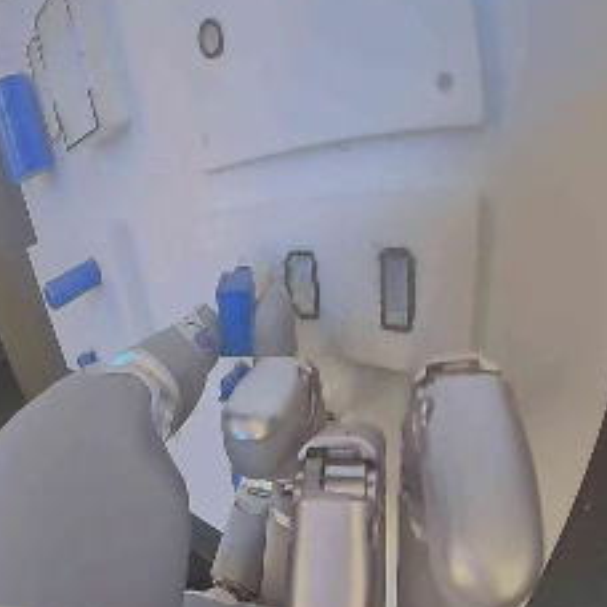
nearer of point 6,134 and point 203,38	point 203,38
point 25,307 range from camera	14.4 in
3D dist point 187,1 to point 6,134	6.4 in
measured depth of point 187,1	5.0 in
